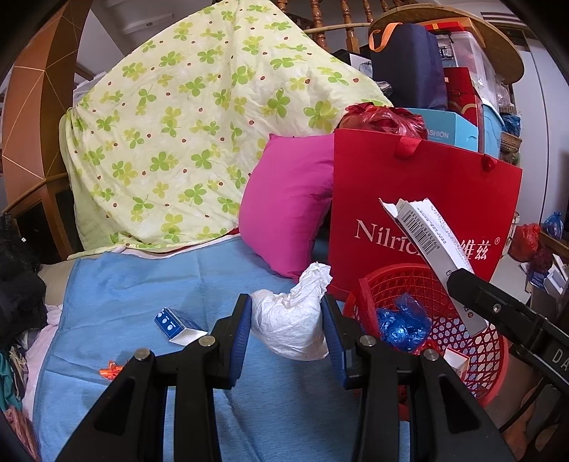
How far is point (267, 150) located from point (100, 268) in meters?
0.672

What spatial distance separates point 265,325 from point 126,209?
0.913 meters

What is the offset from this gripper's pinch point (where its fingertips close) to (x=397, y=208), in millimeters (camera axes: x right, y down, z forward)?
(81, -60, 8)

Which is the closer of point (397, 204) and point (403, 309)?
point (397, 204)

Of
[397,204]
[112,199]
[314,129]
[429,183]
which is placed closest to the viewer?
[397,204]

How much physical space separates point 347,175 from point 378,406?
30.4cm

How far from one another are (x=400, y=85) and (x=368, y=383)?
31.43 inches

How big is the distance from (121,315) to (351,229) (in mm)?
570

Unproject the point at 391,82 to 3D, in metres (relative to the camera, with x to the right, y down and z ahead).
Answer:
(0.367, -0.545, 0.520)

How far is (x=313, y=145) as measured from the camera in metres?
0.489

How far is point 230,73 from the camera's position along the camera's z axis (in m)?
0.678

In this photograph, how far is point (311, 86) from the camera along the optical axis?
55.3 centimetres

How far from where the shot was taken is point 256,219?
57.7 cm

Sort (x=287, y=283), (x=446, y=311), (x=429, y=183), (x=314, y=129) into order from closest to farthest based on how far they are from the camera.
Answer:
(x=429, y=183)
(x=446, y=311)
(x=287, y=283)
(x=314, y=129)

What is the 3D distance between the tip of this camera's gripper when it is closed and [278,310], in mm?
22

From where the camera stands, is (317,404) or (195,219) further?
(195,219)

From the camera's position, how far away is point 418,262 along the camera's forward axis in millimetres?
293

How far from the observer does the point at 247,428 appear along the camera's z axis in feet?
0.706

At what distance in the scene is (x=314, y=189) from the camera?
0.460 metres

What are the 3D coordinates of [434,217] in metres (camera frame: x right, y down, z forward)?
(0.106, -0.018, 0.127)

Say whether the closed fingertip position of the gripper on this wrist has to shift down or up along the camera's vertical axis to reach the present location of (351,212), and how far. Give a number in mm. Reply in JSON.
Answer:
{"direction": "up", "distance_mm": 83}

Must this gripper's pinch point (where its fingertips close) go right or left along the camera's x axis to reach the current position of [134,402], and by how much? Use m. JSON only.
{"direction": "left", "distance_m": 0.046}

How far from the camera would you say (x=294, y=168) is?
49.4 cm

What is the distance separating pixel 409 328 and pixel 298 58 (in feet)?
2.838

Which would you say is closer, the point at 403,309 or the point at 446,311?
the point at 403,309

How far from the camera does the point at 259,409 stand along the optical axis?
0.243 m

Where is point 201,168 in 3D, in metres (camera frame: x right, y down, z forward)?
(-0.370, -0.342, 0.902)
